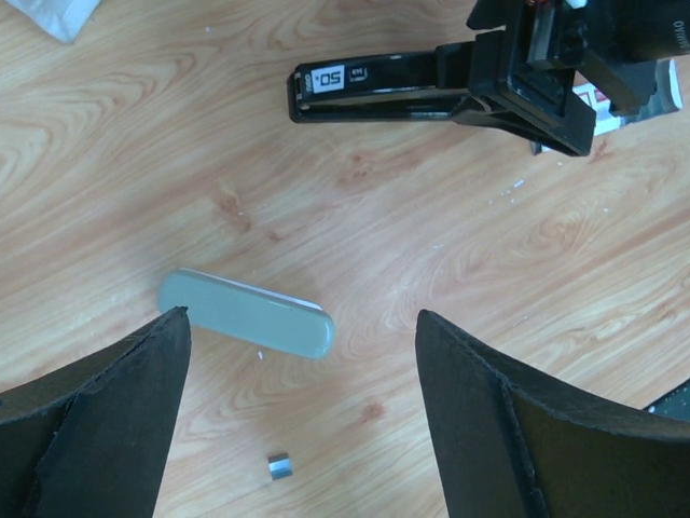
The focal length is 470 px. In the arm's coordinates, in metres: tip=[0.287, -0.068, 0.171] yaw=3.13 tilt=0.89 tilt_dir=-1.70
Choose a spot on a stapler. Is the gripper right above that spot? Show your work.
Stapler: pixel (401, 78)
Going straight down, the gripper lands at: (269, 291)
Offset right in the image ≈ 0.074 m
Offset up in the image ≈ 0.125 m
Image right, in the arm's axes = (cos(yaw), sin(yaw)) = (cos(3.13), sin(3.13)) = (-1.000, 0.012)
Image up, in the arm's axes = (-sin(yaw), cos(yaw)) = (-0.012, -1.000)
Move = offset right * image right + offset up * image up = 0.074 * (-1.000, 0.012) + 0.125 * (-0.012, -1.000) = (-0.075, -0.124) m
Goal = tip + move = (0.287, -0.068) + (-0.075, -0.124) = (0.212, -0.192) m
Distance to move = sqrt((-0.075)^2 + (-0.124)^2) = 0.145 m
Lined up (within 0.02 m)? 0.145 >= 0.02, so no
